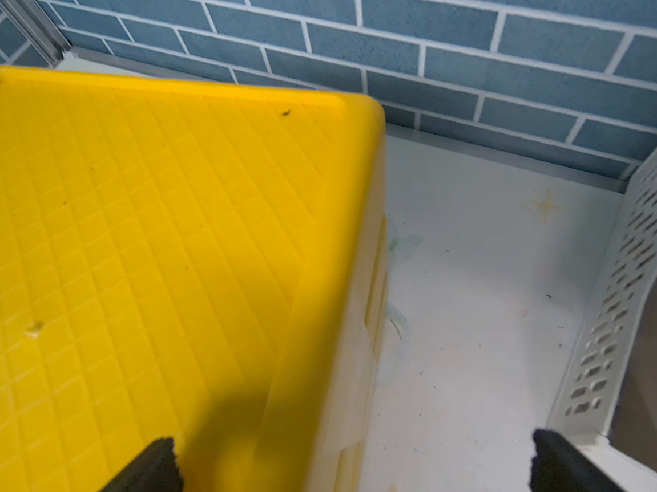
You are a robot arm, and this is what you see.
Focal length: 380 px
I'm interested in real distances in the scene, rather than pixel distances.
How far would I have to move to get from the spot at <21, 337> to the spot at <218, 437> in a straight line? 7.2 centimetres
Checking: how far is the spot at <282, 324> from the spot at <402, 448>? 23.1 centimetres
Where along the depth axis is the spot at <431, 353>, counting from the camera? 32.1 centimetres
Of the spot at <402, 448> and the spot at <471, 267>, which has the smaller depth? the spot at <402, 448>
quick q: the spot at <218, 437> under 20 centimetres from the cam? yes
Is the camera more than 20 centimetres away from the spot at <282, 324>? no
